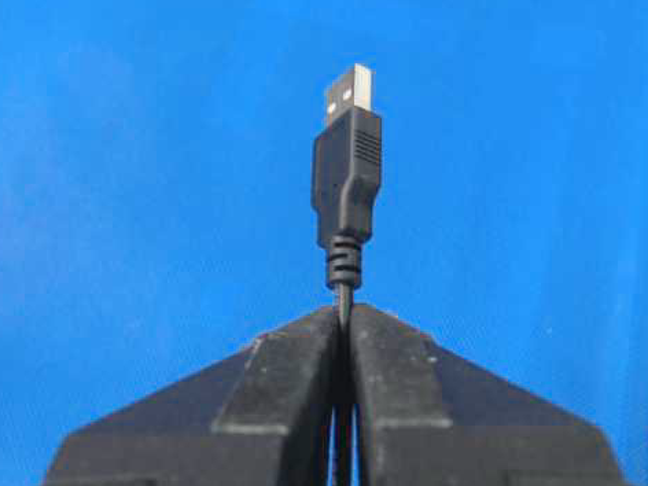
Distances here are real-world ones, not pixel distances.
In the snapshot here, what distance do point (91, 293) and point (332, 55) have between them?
117 millimetres

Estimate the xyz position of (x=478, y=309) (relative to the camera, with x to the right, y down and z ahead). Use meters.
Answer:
(0.047, 0.020, 0.268)

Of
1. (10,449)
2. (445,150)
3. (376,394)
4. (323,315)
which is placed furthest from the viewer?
(445,150)

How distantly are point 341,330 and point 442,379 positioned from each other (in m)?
0.036

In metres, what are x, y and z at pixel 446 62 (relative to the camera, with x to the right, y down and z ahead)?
(0.043, -0.063, 0.312)

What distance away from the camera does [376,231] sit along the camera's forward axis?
28.1 cm

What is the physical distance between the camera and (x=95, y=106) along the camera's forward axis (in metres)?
0.303

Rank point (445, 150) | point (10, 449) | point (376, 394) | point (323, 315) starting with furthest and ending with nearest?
point (445, 150)
point (10, 449)
point (323, 315)
point (376, 394)

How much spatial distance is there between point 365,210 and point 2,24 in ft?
0.713

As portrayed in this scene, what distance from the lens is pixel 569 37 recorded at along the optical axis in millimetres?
317

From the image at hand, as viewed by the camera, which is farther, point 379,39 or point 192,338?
point 379,39

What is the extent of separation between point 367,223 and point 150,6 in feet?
0.661

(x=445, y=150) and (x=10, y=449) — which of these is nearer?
(x=10, y=449)

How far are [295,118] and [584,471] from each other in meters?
0.229

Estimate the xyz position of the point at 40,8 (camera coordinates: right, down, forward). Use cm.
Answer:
(-10.0, -8.3, 32.2)

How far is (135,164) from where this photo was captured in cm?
29.1

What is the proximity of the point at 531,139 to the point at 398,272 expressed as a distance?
0.223ft

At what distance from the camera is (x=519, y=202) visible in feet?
0.938

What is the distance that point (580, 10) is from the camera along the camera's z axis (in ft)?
1.058

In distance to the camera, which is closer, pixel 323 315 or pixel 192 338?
pixel 323 315

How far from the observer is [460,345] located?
0.860 ft

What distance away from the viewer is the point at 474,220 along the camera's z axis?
0.283m

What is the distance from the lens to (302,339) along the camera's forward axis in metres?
0.132
